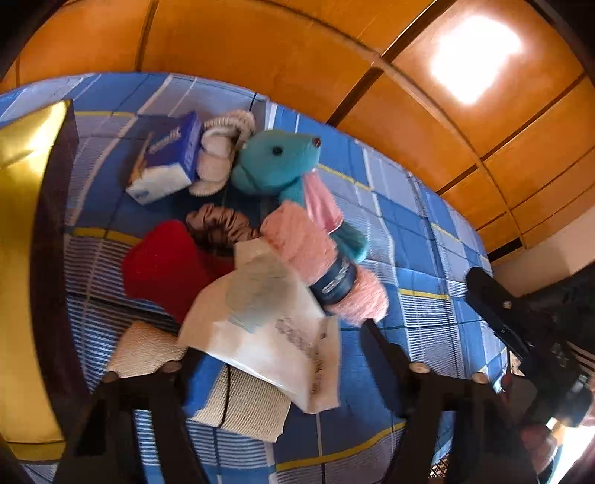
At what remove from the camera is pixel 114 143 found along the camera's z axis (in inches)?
5.92

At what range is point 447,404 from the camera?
0.186 ft

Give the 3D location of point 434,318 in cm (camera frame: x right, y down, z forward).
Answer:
(20.0, 8.4, 27.9)

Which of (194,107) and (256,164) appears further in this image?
(194,107)

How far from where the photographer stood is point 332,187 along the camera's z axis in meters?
0.27

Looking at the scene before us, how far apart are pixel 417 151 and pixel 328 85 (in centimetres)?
25.6

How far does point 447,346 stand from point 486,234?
0.80 meters

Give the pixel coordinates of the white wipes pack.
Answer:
[260, 324]

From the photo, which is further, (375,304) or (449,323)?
(449,323)

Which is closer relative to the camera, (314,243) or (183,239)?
(183,239)

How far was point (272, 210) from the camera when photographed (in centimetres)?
20.4

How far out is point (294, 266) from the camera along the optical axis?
0.488 feet

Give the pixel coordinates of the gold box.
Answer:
(19, 261)

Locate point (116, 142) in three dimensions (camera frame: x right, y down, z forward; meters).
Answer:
(-0.178, -0.116, 0.152)

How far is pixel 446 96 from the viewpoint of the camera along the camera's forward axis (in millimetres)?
285

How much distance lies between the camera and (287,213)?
0.15 m

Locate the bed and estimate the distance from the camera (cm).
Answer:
(428, 268), 32.1 cm

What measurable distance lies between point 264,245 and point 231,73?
1.094 feet

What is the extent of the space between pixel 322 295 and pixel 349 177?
0.690 ft

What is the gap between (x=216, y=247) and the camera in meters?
0.15
